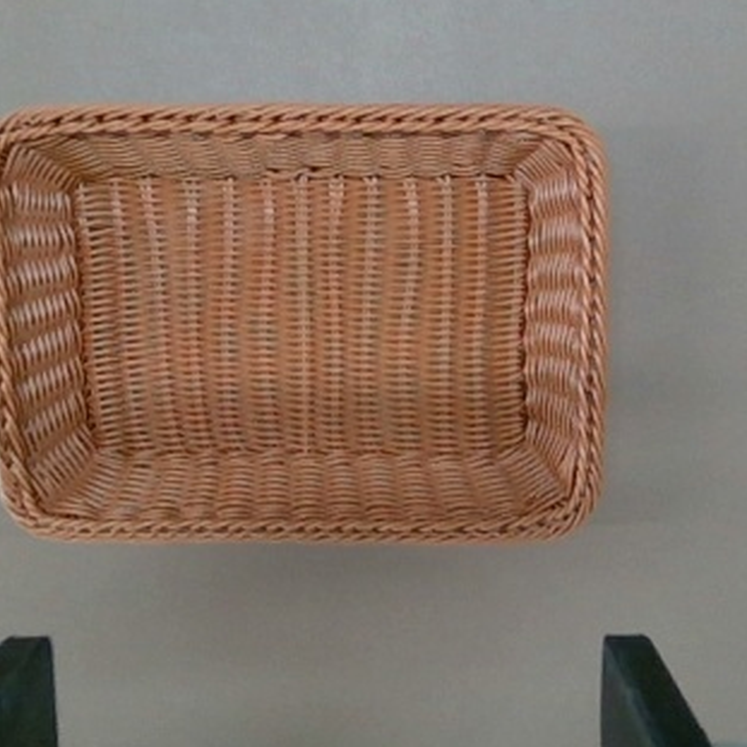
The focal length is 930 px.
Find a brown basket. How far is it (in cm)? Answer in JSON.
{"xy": [272, 320], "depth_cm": 57.4}
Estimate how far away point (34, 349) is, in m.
0.539
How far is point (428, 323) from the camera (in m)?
0.574
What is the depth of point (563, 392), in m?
0.540
